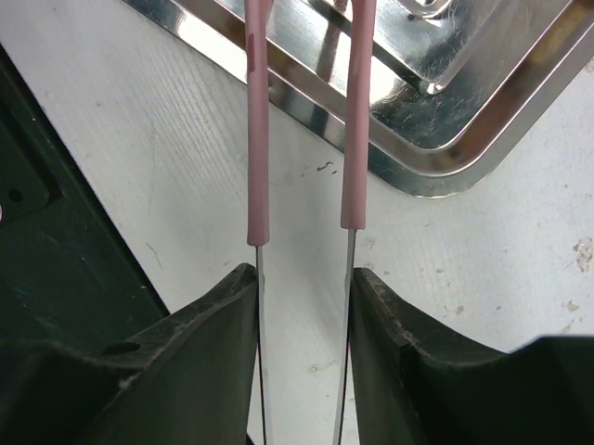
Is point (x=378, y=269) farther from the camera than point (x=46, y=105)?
Yes
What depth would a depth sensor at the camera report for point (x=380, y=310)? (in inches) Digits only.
3.7
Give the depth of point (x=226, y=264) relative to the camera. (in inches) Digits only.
8.4
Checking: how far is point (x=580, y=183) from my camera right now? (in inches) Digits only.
7.9
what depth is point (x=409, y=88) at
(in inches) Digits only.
7.1
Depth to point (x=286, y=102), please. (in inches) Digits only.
6.9
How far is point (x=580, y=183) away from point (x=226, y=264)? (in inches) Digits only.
7.4
